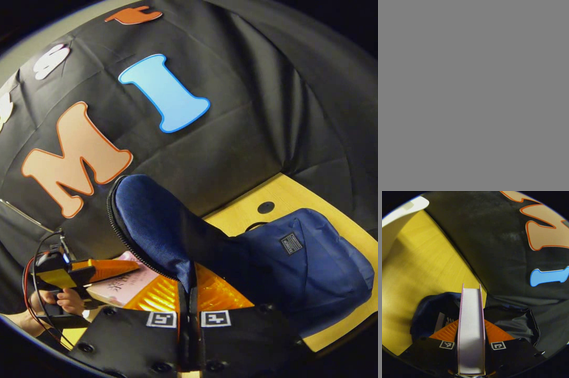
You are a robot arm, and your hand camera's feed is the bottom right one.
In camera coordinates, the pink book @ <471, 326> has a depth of 10 cm.
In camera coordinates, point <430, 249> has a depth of 24 cm.
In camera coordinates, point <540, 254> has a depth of 21 cm.
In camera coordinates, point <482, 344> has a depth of 8 cm.
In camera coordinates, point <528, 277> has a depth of 34 cm.
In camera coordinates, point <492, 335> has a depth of 9 cm.
